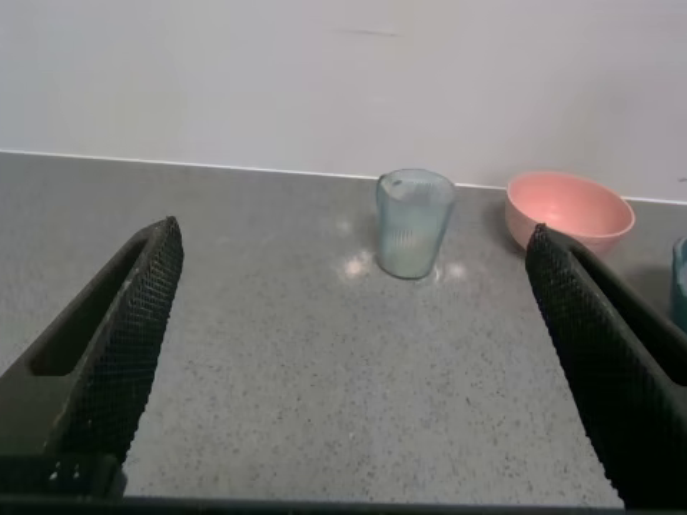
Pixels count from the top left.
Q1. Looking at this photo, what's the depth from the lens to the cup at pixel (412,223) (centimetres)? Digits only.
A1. 51.9

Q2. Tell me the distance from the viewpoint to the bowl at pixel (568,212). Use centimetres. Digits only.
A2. 63.0

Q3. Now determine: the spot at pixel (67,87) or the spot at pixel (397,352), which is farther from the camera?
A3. spot at pixel (67,87)

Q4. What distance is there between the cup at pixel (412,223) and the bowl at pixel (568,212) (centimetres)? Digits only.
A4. 24.8

